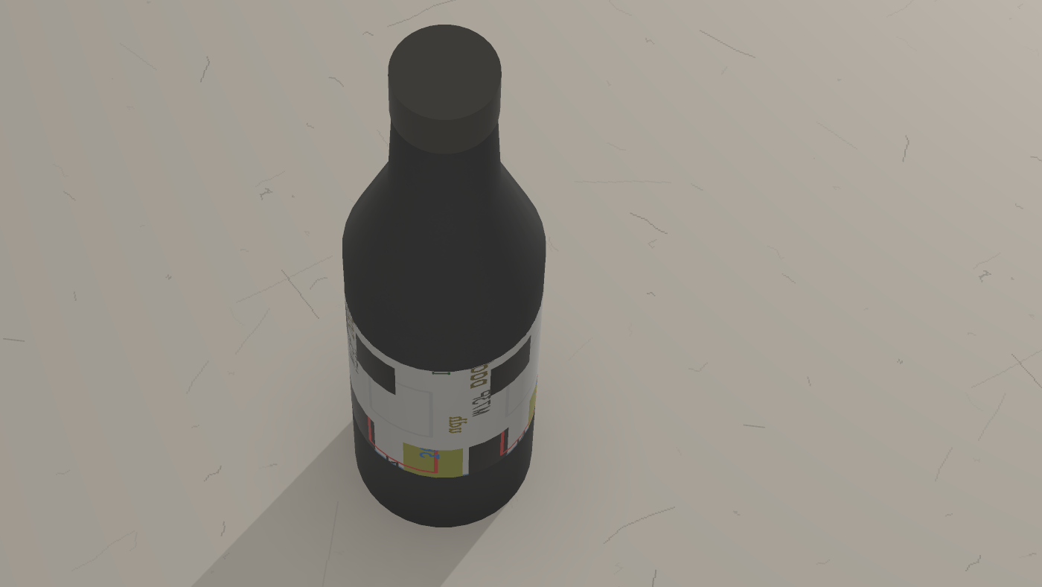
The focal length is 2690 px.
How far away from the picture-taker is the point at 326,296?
939 millimetres

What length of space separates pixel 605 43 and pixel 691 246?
0.090 meters

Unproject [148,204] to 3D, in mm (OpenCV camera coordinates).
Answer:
(-132, -32, 955)

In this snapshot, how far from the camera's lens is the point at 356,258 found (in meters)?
0.779

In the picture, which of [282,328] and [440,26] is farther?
[282,328]

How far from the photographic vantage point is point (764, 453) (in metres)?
0.915

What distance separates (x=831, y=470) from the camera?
912mm

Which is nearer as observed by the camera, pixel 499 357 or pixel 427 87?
pixel 427 87

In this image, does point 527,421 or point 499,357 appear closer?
point 499,357

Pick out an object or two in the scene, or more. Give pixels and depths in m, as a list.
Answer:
- bottle (443, 293): 0.766 m

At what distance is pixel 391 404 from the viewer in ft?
2.712

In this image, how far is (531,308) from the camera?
2.603ft

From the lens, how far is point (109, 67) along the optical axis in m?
0.982

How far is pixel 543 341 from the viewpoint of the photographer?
0.933 meters

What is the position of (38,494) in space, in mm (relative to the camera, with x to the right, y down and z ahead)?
(-161, 67, 900)

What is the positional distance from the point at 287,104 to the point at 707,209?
15.7 cm

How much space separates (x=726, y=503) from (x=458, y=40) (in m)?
0.250

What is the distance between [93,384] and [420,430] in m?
0.144
